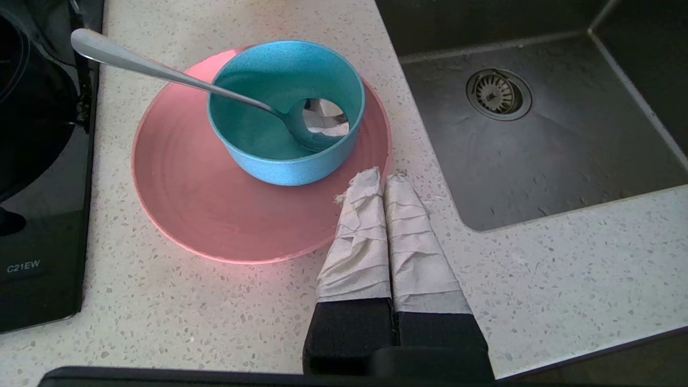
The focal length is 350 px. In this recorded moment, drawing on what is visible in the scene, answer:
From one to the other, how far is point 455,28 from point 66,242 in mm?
642

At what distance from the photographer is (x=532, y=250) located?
0.921 feet

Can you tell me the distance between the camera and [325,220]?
0.263m

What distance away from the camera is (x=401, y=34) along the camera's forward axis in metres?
0.610

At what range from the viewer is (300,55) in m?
0.289

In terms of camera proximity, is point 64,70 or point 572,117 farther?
point 572,117

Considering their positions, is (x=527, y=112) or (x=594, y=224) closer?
(x=594, y=224)

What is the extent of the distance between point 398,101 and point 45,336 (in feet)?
1.090

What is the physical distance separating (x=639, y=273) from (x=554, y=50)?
561 mm

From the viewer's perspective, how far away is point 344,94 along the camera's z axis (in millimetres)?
280

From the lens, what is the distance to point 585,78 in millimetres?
648

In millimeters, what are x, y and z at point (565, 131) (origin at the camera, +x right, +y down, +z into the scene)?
(383, -112, 597)

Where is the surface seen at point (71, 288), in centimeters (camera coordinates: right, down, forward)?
(-19.3, 6.6, 24.6)

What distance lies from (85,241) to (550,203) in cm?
58.2

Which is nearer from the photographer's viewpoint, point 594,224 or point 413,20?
point 594,224

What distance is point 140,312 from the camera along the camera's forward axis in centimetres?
24.6

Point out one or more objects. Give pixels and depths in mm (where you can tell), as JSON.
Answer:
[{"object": "pink plate", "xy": [214, 214], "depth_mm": 263}, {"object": "silver spoon", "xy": [161, 72]}, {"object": "teal bowl", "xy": [284, 108], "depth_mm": 298}]

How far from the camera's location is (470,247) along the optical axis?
28.1cm
